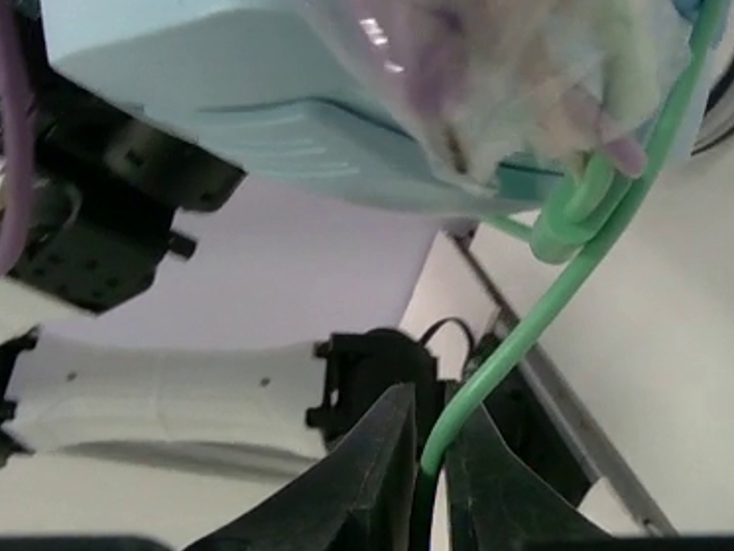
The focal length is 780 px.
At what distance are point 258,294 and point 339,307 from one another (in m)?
0.084

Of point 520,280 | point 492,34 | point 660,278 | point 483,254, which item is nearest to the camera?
point 492,34

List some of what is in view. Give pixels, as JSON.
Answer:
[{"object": "padded cup", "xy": [219, 38]}, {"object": "thin green cable", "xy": [612, 235]}]

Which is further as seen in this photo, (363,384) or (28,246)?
(363,384)

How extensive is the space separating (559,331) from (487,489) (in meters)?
0.461

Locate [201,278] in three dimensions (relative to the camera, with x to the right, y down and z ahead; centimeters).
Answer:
(-15.9, 0.3, 78.5)

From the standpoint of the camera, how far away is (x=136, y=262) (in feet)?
1.037

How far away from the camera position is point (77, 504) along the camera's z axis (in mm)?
753

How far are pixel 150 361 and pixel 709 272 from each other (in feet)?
1.081

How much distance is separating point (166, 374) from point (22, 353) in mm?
87

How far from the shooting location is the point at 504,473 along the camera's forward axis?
9.6 centimetres

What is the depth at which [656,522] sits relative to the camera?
15.60 inches

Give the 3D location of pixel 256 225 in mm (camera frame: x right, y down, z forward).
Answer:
(-104, -48, 769)

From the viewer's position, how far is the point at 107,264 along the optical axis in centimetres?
31.8

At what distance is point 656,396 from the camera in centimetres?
41.7

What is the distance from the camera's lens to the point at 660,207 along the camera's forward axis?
1.489 ft

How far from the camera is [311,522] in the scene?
84 millimetres

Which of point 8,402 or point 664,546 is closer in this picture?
point 664,546
